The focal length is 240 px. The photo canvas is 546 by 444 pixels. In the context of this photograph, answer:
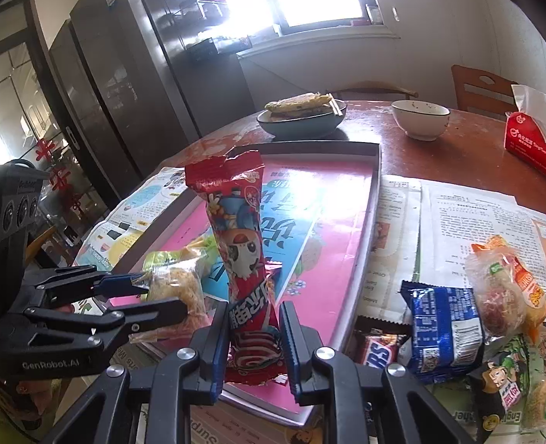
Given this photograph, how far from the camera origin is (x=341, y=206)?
0.237 m

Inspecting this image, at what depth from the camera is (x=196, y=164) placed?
0.355 ft

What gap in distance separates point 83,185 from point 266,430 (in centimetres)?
195.9

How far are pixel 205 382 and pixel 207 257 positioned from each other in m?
0.140

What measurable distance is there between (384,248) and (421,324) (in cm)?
8.9

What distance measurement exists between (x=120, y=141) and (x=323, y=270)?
131.7cm

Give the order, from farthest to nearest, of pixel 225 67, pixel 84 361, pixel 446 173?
1. pixel 225 67
2. pixel 446 173
3. pixel 84 361

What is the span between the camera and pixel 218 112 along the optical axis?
1.054 metres

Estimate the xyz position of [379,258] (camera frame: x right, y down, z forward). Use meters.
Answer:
(0.093, 0.029, 0.189)

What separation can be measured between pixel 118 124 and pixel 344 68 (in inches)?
48.08

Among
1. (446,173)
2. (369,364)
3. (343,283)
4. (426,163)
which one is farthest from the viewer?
(426,163)

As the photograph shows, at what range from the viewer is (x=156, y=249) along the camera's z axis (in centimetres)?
25.3

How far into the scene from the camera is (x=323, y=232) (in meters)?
0.215

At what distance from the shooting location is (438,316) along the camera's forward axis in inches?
4.51

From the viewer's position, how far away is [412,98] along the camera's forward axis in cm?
94.0

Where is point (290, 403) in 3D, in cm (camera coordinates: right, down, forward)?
(1.3, 10.5, 10.9)

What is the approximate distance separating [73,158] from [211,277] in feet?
6.050

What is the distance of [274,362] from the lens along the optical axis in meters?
0.100

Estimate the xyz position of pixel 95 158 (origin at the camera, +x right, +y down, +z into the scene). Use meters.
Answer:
(-1.194, -0.477, 1.253)

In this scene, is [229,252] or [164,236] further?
[164,236]

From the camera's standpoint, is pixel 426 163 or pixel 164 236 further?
pixel 426 163

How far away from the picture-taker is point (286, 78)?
119.4 cm

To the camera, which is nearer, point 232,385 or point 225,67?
point 232,385
